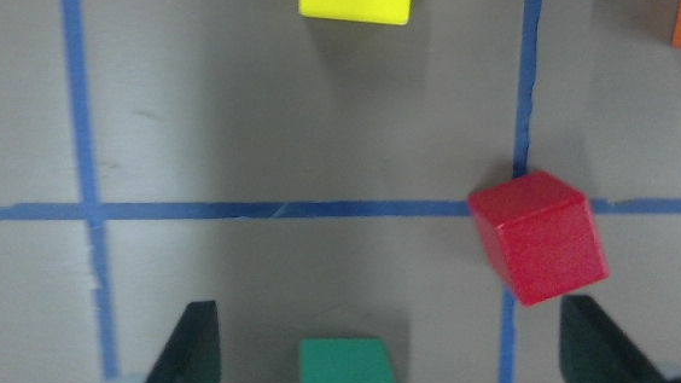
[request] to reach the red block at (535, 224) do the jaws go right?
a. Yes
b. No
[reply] a.
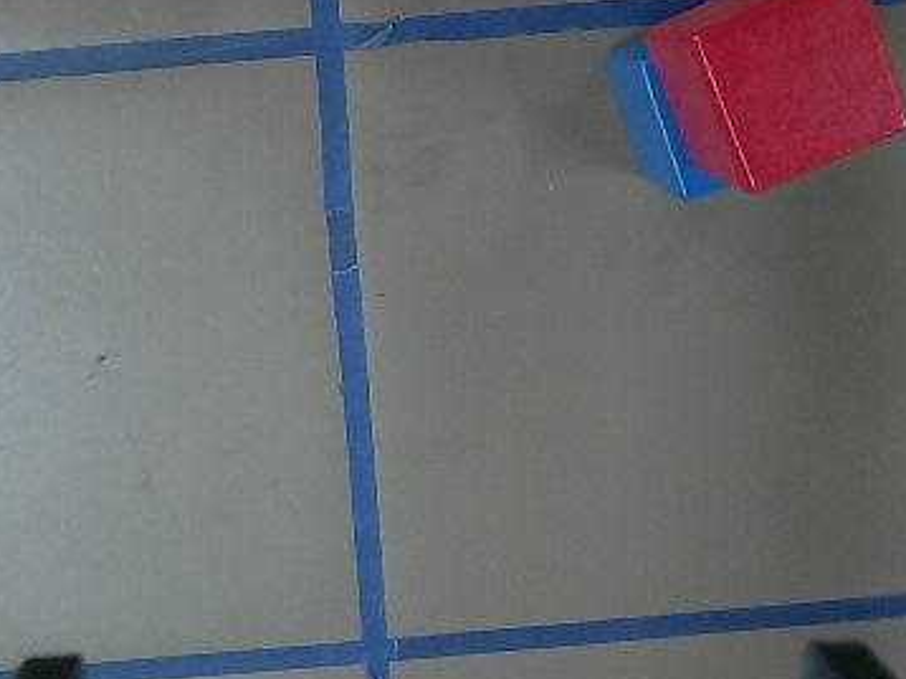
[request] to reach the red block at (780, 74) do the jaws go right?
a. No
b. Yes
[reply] b.
